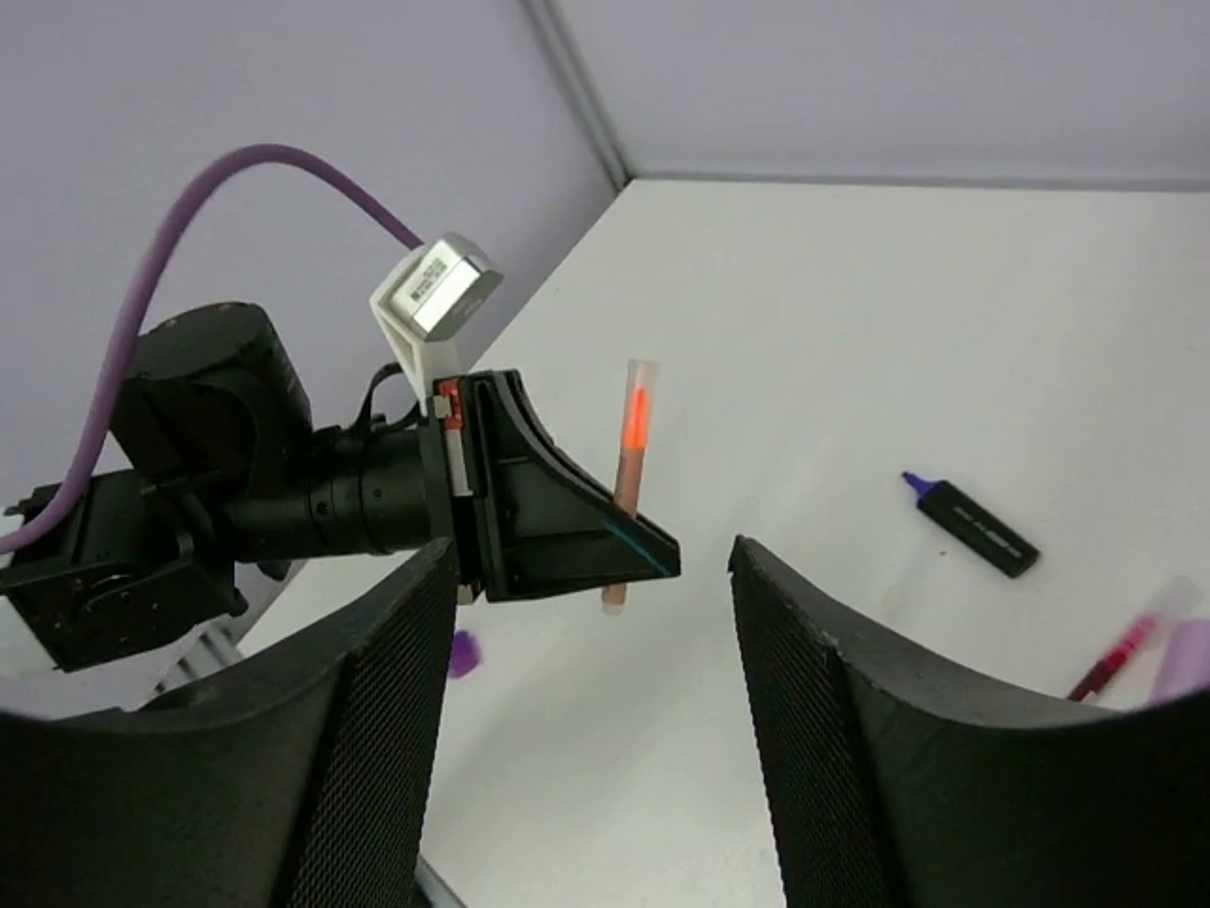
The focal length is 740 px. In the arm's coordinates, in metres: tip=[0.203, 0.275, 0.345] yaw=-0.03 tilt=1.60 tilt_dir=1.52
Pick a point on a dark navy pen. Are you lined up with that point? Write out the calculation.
Dark navy pen: pixel (942, 502)
Where the gripper would land if lowered vertically: (875, 898)
Gap right in the picture ≈ 0.099 m
Gap up in the picture ≈ 0.211 m
Picture right, in the arm's axes = (cos(yaw), sin(yaw)) = (cos(-0.03), sin(-0.03)) = (1.000, -0.030)
Picture up, in the arm's axes = (-sin(yaw), cos(yaw)) = (0.030, 1.000)
Move = gap right · picture right + gap up · picture up = 0.099 · (1.000, -0.030) + 0.211 · (0.030, 1.000) = (0.105, 0.208) m
New position = tip + move = (0.203, 0.275) + (0.105, 0.208) = (0.308, 0.483) m
Length of the move = √(0.105² + 0.208²) = 0.233 m
Lined up (within 0.02 m)? 0.233 ≥ 0.02, so no
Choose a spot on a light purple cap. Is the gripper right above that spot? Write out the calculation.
Light purple cap: pixel (1186, 657)
Where the gripper would land if lowered vertically: (875, 898)
Gap right in the picture ≈ 0.178 m
Gap up in the picture ≈ 0.086 m
Picture right, in the arm's axes = (cos(yaw), sin(yaw)) = (cos(-0.03), sin(-0.03)) = (1.000, -0.030)
Picture up, in the arm's axes = (-sin(yaw), cos(yaw)) = (0.030, 1.000)
Move = gap right · picture right + gap up · picture up = 0.178 · (1.000, -0.030) + 0.086 · (0.030, 1.000) = (0.181, 0.081) m
New position = tip + move = (0.203, 0.275) + (0.181, 0.081) = (0.384, 0.356) m
Length of the move = √(0.181² + 0.081²) = 0.198 m
Lined up (within 0.02 m)? 0.198 ≥ 0.02, so no
